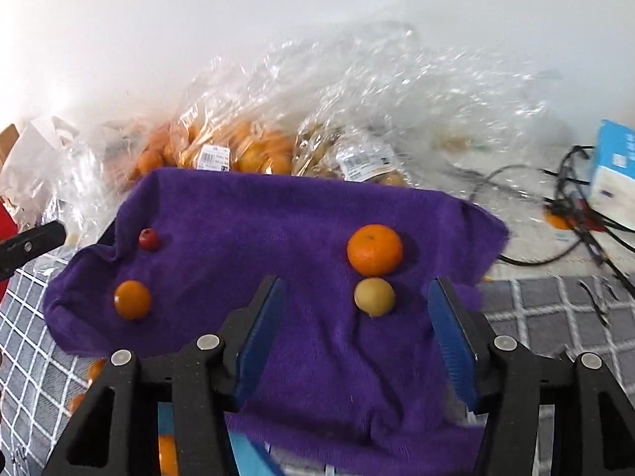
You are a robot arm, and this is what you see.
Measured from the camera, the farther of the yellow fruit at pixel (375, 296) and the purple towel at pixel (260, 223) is the purple towel.
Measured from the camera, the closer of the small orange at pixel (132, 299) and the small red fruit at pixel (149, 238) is the small orange.
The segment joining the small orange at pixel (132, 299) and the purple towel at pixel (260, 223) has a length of 14.0 cm.
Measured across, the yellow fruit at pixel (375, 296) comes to 2.8 cm.
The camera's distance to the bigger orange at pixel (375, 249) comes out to 21.9 cm.
